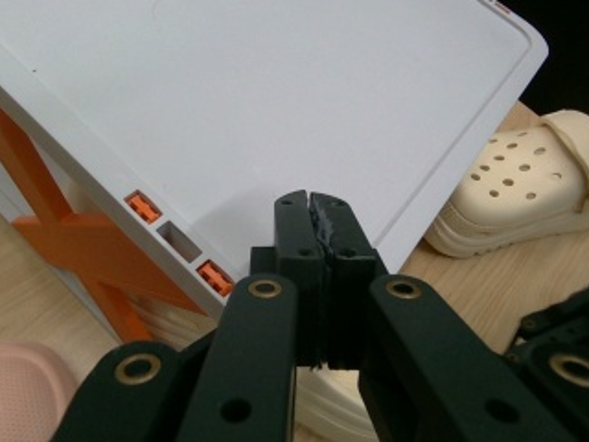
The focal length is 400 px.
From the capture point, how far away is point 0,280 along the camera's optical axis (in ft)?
0.763

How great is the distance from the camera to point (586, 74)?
630 mm

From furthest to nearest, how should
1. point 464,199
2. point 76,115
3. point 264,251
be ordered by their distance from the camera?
1. point 464,199
2. point 76,115
3. point 264,251

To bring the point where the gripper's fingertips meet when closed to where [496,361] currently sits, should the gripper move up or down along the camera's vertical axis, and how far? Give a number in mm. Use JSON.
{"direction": "down", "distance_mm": 17}

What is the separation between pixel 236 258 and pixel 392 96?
10.0 centimetres

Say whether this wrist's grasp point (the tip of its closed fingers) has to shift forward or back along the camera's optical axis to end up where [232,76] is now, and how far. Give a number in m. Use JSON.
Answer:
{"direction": "forward", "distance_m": 0.027}

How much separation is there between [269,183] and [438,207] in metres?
0.058

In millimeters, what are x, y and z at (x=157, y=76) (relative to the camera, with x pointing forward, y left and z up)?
(128, 45, 47)

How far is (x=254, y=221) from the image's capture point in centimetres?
11.4

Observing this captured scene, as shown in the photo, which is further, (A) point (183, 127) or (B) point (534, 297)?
(B) point (534, 297)

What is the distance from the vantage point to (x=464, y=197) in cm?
31.6

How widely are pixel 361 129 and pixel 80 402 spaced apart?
0.409ft

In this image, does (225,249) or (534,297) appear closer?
(225,249)

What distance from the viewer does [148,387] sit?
5.3cm

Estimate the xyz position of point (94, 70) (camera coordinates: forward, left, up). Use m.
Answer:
(0.120, 0.062, 0.047)

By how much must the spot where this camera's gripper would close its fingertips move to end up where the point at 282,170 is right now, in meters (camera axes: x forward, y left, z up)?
(0.014, 0.007, 0.018)

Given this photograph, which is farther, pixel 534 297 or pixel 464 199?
pixel 534 297

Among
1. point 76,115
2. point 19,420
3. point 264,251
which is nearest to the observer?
point 264,251

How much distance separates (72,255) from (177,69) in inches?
3.85

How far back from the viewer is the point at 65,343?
0.228 m

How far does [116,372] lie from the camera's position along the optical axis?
55 millimetres

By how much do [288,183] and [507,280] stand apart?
321 mm

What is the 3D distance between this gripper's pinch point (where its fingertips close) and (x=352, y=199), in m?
0.025

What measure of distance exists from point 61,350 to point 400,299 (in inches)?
8.98

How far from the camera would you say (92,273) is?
0.169 meters

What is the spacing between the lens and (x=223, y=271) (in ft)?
0.327

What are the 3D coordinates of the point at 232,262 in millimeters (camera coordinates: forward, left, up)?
(105, 16, -11)
